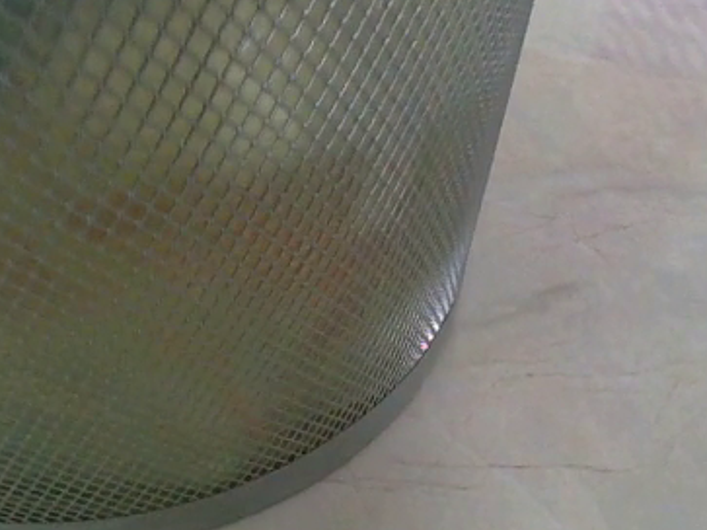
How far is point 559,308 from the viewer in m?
0.245

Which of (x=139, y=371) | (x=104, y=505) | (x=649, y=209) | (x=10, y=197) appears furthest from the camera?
(x=649, y=209)

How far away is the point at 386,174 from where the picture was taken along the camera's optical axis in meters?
0.133

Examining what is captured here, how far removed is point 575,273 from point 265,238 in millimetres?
161

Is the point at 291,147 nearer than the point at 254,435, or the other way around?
the point at 291,147

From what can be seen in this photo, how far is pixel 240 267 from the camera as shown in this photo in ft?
0.405

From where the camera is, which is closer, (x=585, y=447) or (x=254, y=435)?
(x=254, y=435)

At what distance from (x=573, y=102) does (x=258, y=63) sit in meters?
0.257

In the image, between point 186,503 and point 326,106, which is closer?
point 326,106

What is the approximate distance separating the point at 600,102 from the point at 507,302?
131 millimetres

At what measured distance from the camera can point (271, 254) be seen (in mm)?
126

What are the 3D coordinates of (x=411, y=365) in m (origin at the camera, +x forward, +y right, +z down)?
(0.200, 0.016, 0.027)

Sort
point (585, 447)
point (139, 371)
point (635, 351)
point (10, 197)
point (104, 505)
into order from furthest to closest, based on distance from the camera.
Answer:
point (635, 351) → point (585, 447) → point (104, 505) → point (139, 371) → point (10, 197)

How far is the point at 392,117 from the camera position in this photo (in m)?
0.125

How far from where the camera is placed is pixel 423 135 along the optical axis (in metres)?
0.136

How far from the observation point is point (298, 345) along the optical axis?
14.9 centimetres

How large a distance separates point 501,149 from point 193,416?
19.6 cm

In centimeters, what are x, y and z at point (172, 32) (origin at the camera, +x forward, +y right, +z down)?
(9.0, -2.0, -2.6)

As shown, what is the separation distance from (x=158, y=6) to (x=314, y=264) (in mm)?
57

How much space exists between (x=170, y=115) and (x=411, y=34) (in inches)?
1.58

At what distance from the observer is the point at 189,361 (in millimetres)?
135

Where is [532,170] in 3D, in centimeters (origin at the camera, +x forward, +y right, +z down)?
(29.6, 7.0, -3.6)

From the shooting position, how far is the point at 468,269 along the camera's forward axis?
25.7 centimetres
